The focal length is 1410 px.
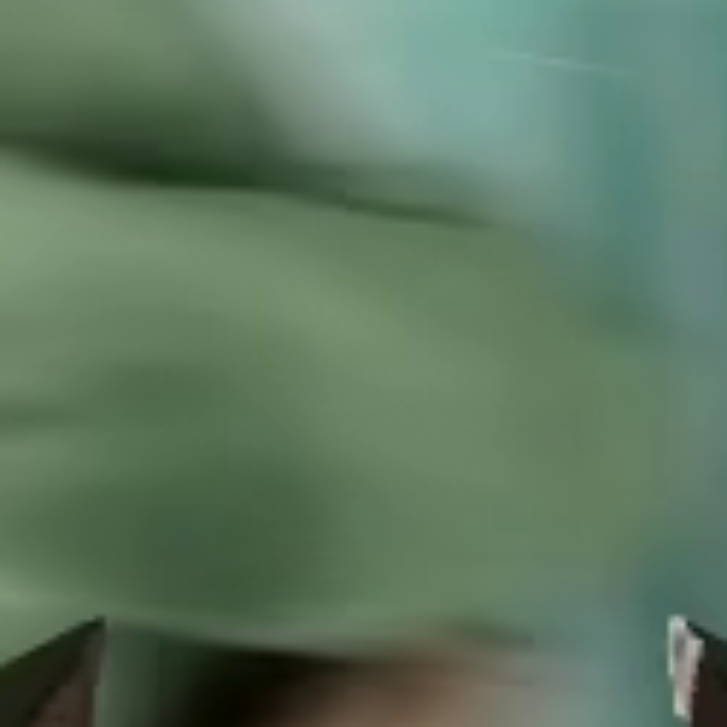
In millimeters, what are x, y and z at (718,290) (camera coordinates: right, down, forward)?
(73, -15, 290)

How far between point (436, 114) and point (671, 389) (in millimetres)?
75

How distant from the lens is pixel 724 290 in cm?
29.0

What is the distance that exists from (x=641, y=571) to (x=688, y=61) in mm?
106

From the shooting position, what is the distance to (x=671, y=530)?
0.294m

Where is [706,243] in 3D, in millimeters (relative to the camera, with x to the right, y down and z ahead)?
(71, -25, 290)

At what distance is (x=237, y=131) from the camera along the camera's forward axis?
292mm

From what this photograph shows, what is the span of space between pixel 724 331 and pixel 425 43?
8.5 centimetres

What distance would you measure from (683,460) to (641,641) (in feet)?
0.131

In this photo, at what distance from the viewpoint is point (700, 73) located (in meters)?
0.287

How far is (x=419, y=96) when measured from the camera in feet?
0.955

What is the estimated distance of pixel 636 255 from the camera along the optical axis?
0.290 metres

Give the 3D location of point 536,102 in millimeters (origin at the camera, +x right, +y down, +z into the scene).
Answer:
(35, -53, 290)

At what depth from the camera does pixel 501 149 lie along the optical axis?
0.954 ft

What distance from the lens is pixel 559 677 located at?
0.299m

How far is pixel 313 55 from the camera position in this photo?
29.2cm
